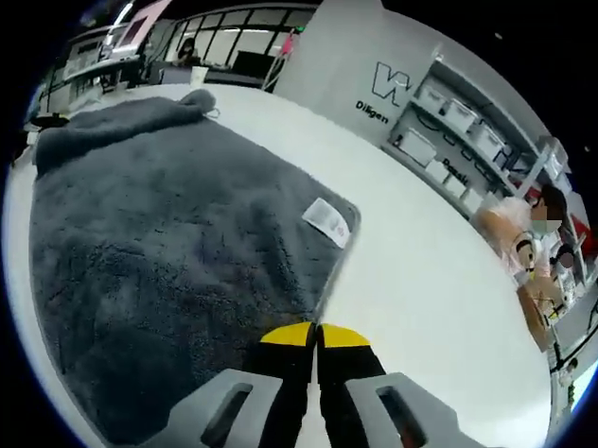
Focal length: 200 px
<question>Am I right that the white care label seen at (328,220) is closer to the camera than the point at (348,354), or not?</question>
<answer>No.</answer>
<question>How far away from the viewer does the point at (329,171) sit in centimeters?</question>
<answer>32.7</answer>
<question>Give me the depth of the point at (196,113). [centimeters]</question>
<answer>25.3</answer>
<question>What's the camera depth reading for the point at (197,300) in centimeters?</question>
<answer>9.8</answer>
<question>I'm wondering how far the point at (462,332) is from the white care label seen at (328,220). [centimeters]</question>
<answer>22.3</answer>
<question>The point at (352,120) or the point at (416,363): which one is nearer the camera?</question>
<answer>point at (416,363)</answer>
